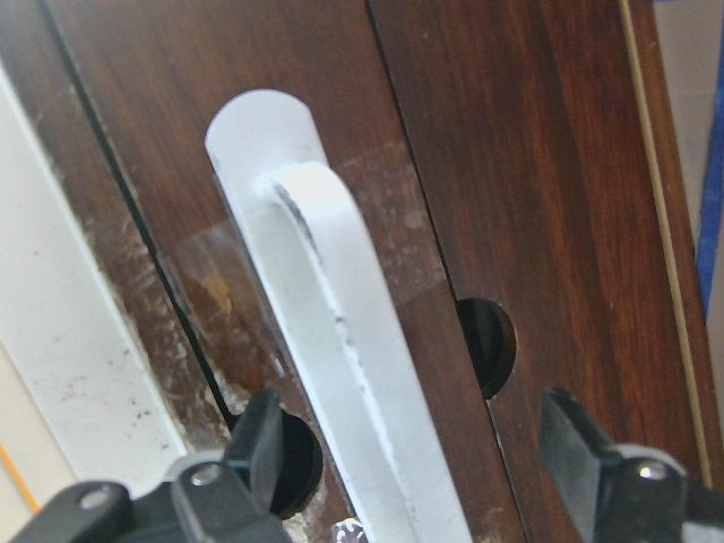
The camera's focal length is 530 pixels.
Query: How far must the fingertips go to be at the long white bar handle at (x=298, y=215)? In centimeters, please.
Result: Estimated at 7.0 cm.
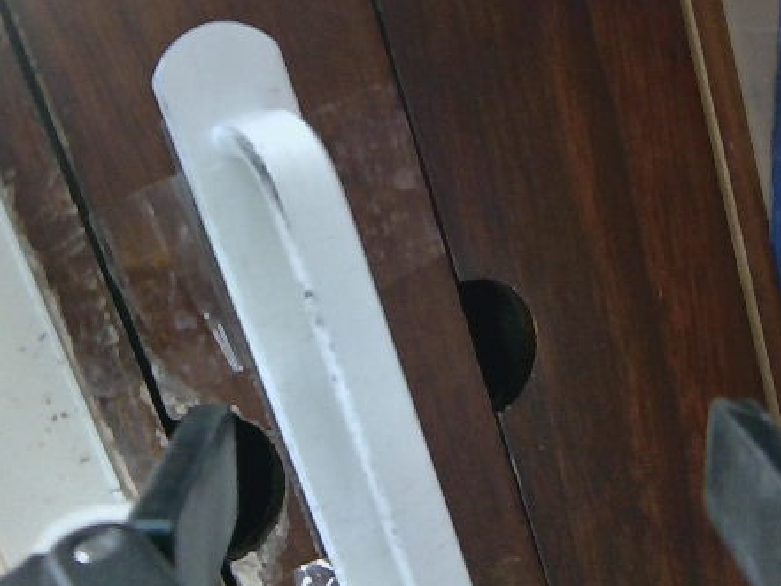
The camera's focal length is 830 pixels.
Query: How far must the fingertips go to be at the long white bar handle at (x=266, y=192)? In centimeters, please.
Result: Estimated at 5.7 cm.
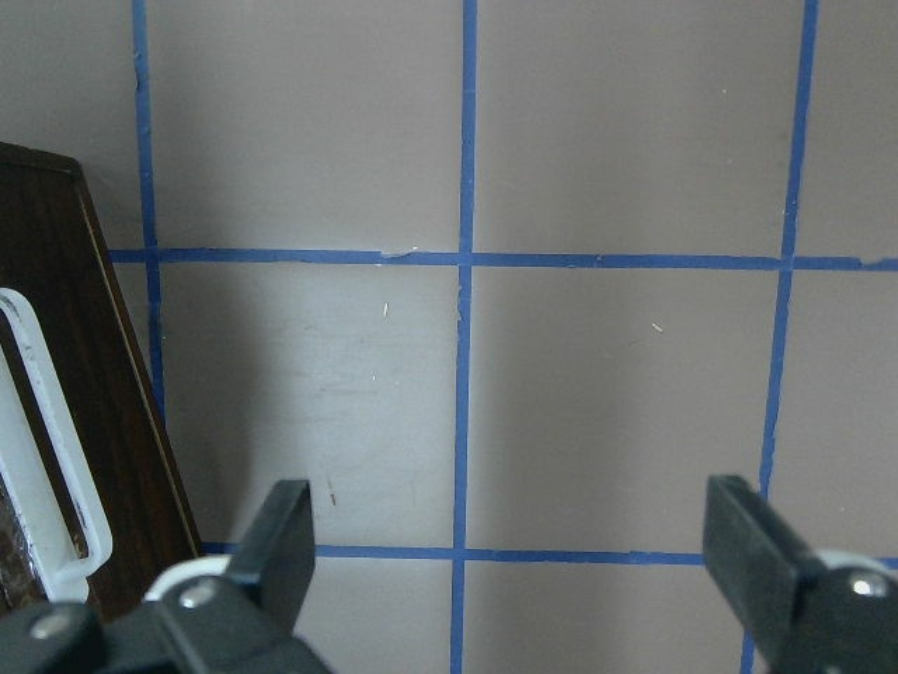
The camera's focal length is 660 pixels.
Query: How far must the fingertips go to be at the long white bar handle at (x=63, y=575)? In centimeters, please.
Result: Estimated at 31.1 cm.
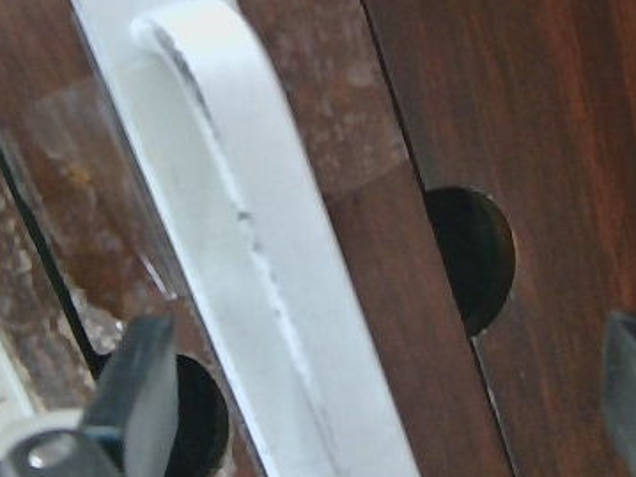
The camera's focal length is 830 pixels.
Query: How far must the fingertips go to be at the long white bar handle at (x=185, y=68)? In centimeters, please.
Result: Estimated at 6.3 cm.
